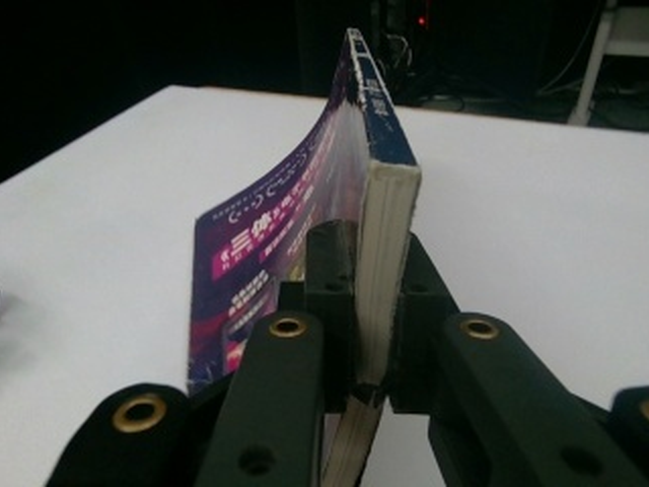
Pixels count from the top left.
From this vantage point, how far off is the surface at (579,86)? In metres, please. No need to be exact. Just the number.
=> 1.64
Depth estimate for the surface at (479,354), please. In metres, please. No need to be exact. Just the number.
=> 0.07
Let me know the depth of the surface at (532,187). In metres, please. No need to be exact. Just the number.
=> 0.33
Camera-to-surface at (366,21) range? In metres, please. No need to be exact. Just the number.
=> 1.30
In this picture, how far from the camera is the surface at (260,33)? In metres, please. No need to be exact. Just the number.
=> 1.38
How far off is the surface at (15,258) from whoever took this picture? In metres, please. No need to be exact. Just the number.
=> 0.34
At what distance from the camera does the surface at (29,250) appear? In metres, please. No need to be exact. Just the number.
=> 0.35
